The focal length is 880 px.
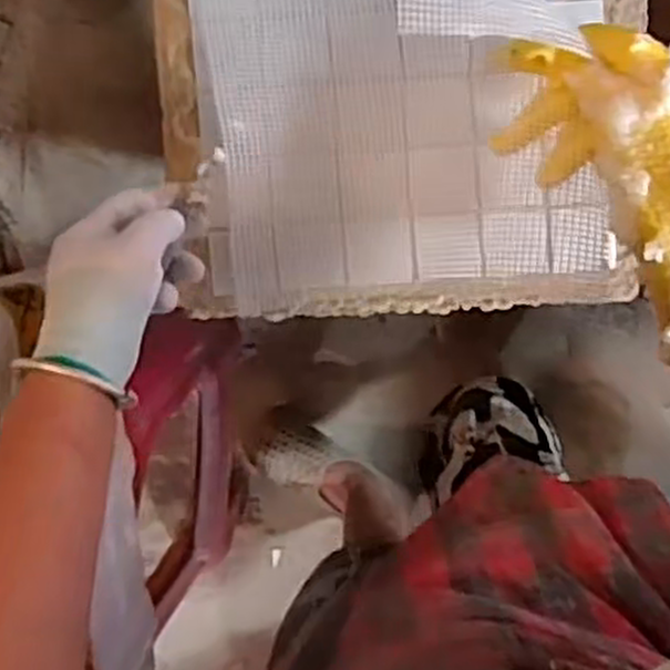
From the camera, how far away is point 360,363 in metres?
1.247

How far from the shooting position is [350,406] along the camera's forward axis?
50.00 inches

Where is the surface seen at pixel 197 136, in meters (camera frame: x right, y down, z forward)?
(-0.102, -0.150, 0.652)

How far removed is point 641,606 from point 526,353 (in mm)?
705

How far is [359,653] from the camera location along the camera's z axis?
54.9 cm

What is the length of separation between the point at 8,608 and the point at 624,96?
1.302 feet

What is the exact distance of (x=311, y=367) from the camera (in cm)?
125.6

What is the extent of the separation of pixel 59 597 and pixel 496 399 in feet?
1.688

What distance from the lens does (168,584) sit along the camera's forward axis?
1.081 m

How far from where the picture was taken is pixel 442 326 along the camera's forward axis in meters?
1.192

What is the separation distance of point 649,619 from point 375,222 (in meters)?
0.322

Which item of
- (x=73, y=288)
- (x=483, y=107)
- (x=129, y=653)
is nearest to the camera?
(x=73, y=288)

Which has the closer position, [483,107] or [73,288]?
[73,288]

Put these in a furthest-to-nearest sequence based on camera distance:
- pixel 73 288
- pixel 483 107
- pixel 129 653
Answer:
1. pixel 129 653
2. pixel 483 107
3. pixel 73 288

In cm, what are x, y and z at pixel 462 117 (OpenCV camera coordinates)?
(9.5, -16.2, 63.3)

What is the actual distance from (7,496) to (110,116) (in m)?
0.889

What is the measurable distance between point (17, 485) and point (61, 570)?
0.145ft

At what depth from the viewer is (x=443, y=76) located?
625 mm

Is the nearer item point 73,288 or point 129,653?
point 73,288

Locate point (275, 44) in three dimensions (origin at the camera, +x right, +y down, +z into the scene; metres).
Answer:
(-0.044, -0.216, 0.631)

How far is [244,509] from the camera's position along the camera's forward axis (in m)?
1.325

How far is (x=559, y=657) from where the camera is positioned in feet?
1.629
